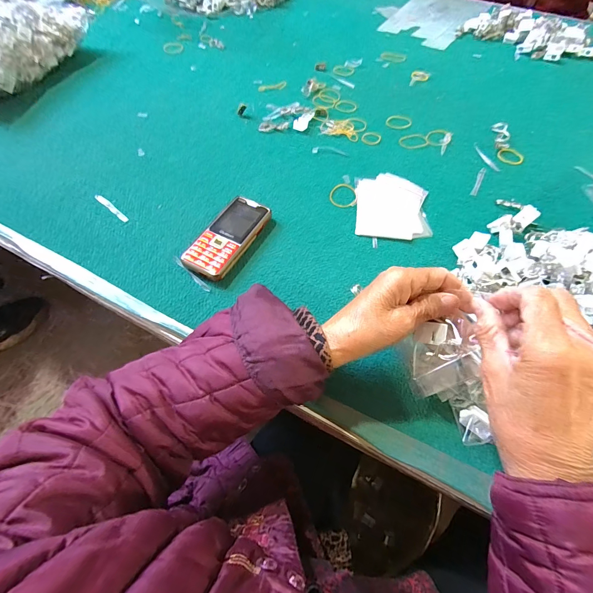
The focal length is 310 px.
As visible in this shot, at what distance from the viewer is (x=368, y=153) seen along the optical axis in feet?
1.658

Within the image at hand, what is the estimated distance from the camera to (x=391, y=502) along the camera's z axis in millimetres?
707

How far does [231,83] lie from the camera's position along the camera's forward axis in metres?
0.605

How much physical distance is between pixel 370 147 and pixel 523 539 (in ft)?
1.664

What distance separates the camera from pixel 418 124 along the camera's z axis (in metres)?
0.547

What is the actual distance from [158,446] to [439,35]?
970 mm

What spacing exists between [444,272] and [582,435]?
0.137 m

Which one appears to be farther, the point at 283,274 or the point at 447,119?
the point at 447,119

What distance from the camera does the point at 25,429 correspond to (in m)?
0.227

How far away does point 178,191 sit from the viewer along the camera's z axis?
1.506 ft

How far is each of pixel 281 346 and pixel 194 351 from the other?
84 mm

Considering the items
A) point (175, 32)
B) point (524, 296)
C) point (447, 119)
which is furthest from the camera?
point (175, 32)

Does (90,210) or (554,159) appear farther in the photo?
(554,159)

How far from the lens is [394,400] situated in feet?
1.023

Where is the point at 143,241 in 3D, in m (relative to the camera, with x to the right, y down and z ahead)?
(-0.199, -0.071, 0.409)

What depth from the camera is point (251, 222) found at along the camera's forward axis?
40.7 centimetres

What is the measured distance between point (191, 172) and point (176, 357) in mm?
317

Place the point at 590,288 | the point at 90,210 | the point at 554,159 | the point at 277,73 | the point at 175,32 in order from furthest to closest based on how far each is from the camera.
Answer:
the point at 175,32
the point at 277,73
the point at 554,159
the point at 90,210
the point at 590,288

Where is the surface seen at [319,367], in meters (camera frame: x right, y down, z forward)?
(0.018, 0.057, 0.254)

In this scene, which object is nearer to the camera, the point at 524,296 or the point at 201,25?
the point at 524,296

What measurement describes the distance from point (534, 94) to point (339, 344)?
695mm

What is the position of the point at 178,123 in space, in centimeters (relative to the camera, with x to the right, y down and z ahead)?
(-20.1, -29.5, 53.7)

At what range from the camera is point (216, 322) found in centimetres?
29.7
